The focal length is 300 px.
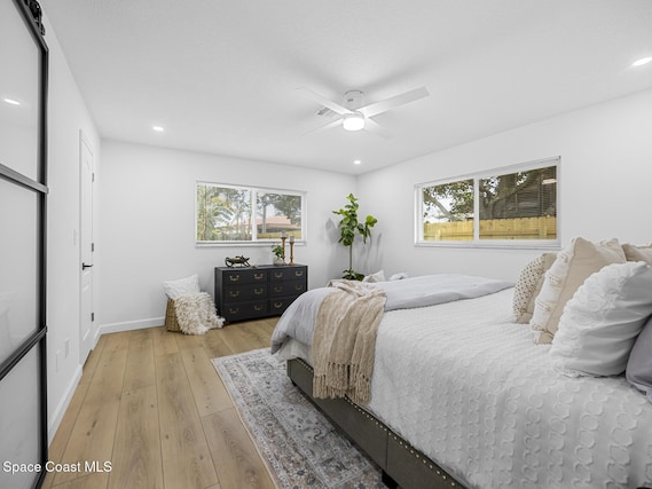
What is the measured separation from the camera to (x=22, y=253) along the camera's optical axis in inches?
49.8

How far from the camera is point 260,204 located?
4977mm

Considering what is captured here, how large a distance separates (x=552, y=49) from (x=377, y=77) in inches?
45.5

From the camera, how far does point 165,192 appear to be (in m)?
4.11

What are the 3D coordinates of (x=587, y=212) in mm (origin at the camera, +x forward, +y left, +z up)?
(2981, -2549, 314)

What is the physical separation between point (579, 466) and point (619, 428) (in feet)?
0.48

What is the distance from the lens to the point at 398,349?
142 centimetres

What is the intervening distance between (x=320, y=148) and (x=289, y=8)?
254cm

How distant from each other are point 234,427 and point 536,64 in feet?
10.6

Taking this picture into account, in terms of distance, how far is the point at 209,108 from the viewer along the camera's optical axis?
2.91 m

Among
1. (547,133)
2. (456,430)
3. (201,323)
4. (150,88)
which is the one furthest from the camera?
(201,323)

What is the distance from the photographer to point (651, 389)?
2.70 feet

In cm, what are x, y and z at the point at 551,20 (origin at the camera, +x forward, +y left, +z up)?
(177, -131, 130)

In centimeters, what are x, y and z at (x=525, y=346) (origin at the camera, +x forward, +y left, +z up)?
(126, -82, -42)

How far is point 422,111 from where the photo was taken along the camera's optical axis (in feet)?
9.86

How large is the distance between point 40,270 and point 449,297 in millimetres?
2372

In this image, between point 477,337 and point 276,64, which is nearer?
point 477,337

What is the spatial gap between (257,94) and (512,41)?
75.9 inches

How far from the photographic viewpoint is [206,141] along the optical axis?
153 inches

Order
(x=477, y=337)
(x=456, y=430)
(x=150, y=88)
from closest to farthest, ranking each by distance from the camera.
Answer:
(x=456, y=430), (x=477, y=337), (x=150, y=88)

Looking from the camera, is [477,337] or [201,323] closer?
[477,337]

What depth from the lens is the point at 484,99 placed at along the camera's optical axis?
8.99 ft

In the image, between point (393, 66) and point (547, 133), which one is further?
point (547, 133)
